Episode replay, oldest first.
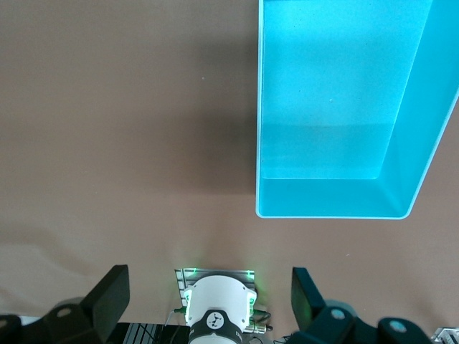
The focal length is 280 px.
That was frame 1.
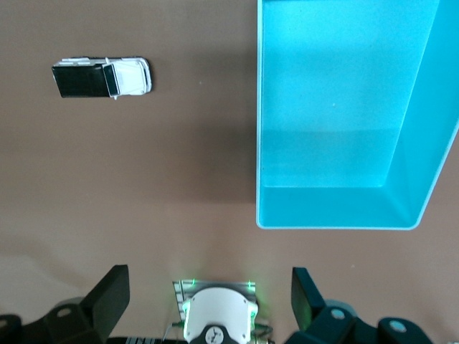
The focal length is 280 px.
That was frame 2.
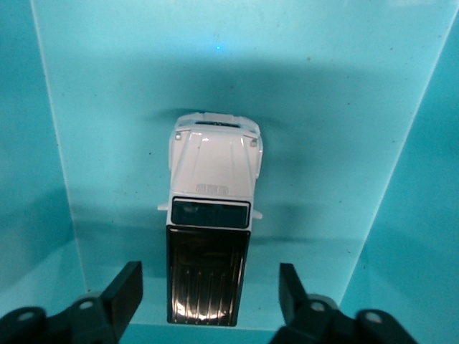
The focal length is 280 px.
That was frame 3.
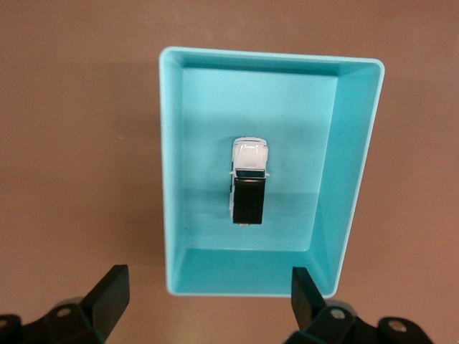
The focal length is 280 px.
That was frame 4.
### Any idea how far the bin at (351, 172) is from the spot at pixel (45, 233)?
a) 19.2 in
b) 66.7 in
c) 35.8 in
a)

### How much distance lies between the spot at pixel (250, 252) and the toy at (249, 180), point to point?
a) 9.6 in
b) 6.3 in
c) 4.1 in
b)

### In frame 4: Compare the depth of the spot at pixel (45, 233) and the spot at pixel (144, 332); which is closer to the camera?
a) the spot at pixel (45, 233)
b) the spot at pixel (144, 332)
a)

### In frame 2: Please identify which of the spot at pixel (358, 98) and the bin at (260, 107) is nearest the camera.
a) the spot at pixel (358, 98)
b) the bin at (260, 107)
b)

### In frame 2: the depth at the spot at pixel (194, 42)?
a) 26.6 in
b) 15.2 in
b)

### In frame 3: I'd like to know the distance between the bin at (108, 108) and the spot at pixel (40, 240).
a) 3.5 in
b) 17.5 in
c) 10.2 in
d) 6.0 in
a)

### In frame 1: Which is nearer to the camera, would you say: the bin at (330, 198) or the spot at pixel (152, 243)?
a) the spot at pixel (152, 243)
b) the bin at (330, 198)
b)

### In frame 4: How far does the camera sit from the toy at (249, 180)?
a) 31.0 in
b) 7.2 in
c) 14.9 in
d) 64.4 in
c)

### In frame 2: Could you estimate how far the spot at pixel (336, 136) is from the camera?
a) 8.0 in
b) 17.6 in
b)

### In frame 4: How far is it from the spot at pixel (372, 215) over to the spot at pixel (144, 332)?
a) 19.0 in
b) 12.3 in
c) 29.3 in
a)

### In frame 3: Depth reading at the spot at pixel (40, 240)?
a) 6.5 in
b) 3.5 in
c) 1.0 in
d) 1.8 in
a)

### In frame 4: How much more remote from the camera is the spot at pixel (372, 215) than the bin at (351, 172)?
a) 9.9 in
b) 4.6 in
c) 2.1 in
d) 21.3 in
b)

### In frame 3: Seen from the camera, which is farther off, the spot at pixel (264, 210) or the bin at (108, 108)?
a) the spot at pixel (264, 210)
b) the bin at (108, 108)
a)

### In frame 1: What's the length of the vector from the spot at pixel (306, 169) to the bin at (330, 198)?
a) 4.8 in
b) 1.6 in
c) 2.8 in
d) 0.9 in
c)

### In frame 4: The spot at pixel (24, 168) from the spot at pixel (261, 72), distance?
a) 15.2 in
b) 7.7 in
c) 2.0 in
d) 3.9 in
a)

